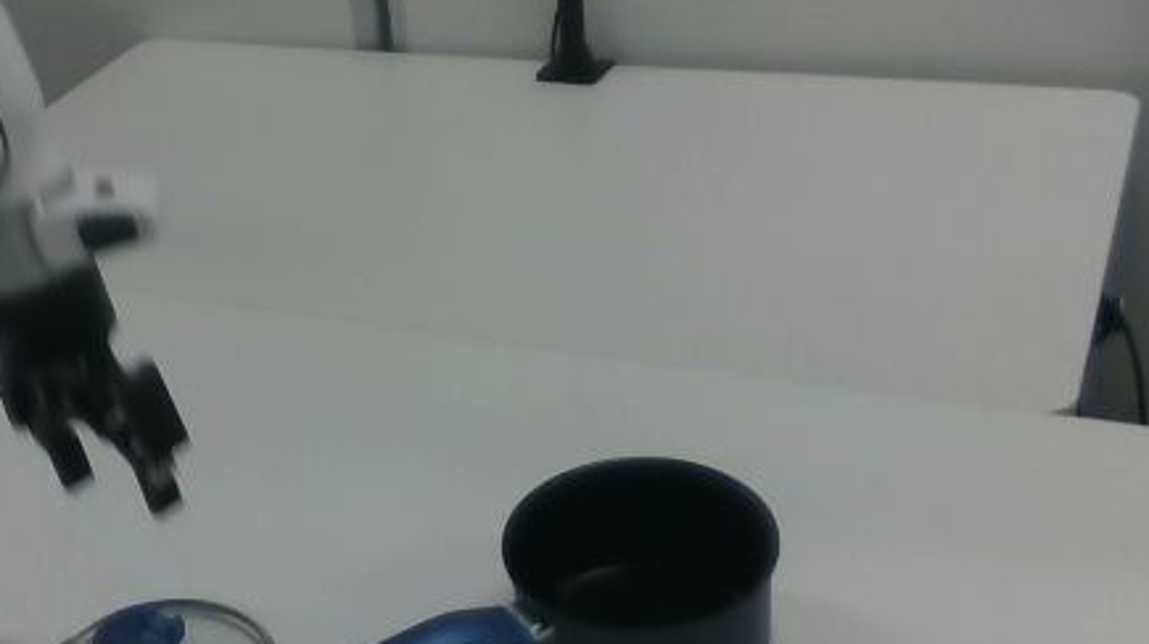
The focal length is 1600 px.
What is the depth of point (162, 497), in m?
0.96
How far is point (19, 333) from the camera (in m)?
0.91
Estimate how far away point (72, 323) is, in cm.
91.8
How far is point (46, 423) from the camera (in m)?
0.99
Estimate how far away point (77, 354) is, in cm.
92.4
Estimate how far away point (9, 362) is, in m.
0.93
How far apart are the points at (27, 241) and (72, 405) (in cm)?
11.0
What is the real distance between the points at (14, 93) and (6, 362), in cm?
16.1
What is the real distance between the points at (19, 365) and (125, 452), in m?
0.08
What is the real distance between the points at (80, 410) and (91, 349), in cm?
4.0
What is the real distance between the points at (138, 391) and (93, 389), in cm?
3.3
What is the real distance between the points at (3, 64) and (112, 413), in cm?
21.7
